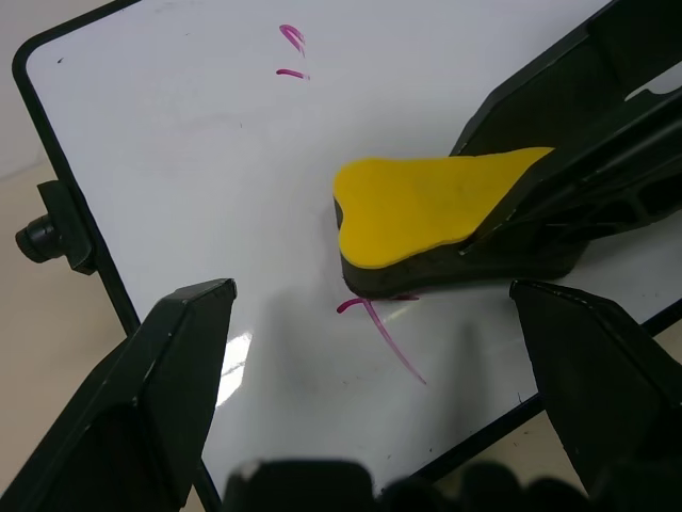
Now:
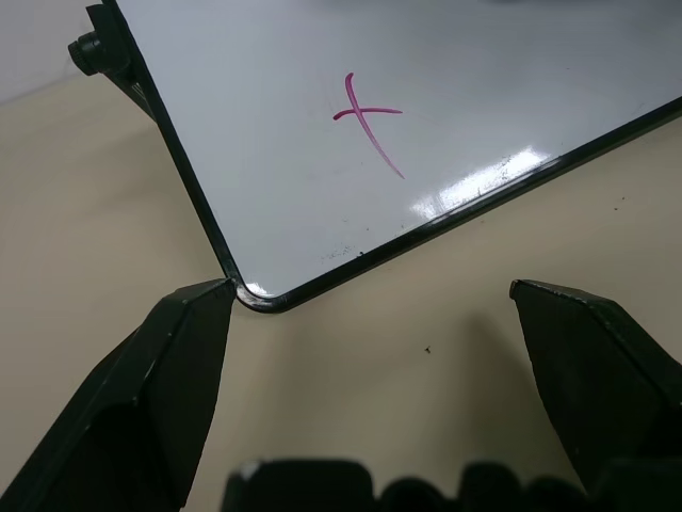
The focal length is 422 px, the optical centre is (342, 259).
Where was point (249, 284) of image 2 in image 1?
out of view
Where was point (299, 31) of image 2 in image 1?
[293, 203]
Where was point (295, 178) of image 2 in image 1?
[299, 393]
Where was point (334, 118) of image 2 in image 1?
[337, 311]
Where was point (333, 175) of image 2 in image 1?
[343, 387]
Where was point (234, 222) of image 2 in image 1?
[230, 454]
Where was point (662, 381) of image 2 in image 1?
on the gripper
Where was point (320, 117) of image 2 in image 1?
[323, 312]
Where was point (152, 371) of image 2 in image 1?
on the gripper
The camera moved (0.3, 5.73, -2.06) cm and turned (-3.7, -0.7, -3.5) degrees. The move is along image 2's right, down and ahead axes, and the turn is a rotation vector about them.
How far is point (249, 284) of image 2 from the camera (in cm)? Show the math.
Same point in image 1: out of view, so can't triangulate
Depth by eye ≈ 13.5 cm
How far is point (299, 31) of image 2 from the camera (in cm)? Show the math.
Same point in image 1: (293, 203)
Lens distortion: small
With the camera's turn undone = (293, 203) rotated by (3.7, 0.7, 3.5) degrees = (302, 172)
Parallax in y = 172 - 31 = 141 px
Pixels from centre = 172 - 259 = -87 px
Depth = (focal length × move down - pixels from centre × move ahead) / parallax = (422 × 5.73 - (-87) × (-2.06)) / 141 = (2418.06 - 179.22) / 141 = 2238.84 / 141 = 15.9 cm
